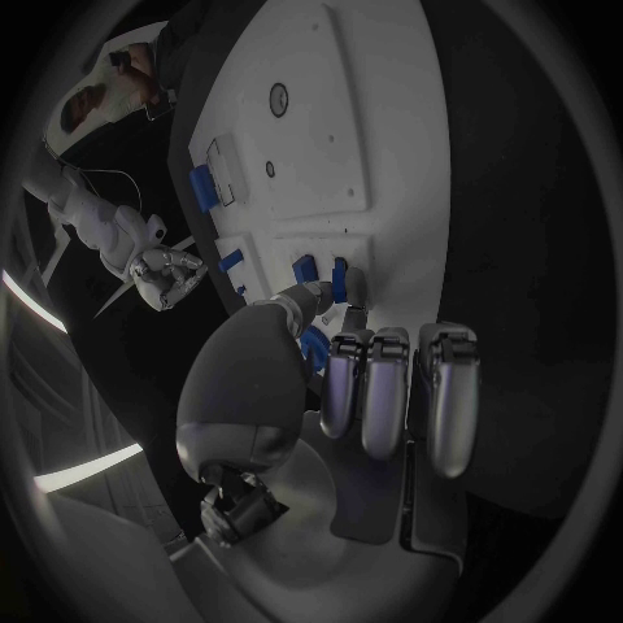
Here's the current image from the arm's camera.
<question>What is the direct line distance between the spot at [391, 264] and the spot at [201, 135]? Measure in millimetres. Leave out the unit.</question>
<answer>319</answer>
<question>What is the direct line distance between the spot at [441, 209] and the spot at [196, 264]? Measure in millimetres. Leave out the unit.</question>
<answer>354</answer>
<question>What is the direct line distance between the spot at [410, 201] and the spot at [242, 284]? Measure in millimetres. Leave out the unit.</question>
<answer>308</answer>
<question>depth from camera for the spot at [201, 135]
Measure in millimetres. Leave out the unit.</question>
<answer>193</answer>
